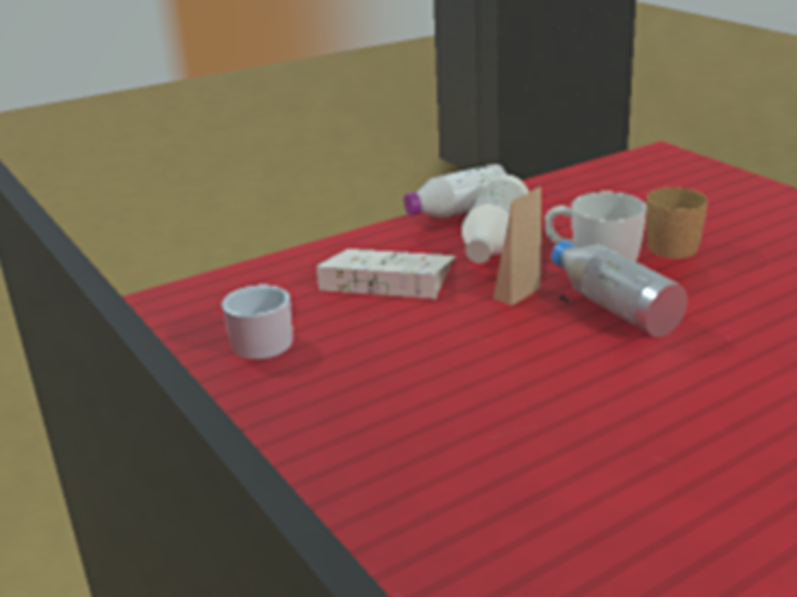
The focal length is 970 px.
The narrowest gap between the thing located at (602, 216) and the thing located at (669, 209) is 0.016 m.
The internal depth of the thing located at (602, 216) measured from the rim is 0.070 m.
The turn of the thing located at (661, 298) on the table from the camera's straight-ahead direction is 29°.
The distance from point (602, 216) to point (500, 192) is 0.133 m.
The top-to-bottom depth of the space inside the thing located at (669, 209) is 0.062 m.
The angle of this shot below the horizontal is 28°.
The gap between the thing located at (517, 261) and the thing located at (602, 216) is 0.065 m.
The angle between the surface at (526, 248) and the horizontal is 90°.
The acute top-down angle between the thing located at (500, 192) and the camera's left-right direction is 73°.
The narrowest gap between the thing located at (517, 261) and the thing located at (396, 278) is 0.067 m.
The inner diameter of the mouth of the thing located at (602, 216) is 0.084 m.
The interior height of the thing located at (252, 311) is 0.046 m.
